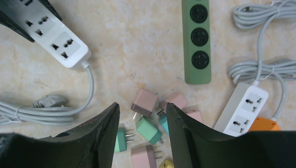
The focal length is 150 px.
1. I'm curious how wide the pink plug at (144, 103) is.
about 40 millimeters
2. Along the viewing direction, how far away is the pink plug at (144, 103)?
about 288 millimeters
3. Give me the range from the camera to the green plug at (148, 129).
about 277 millimeters
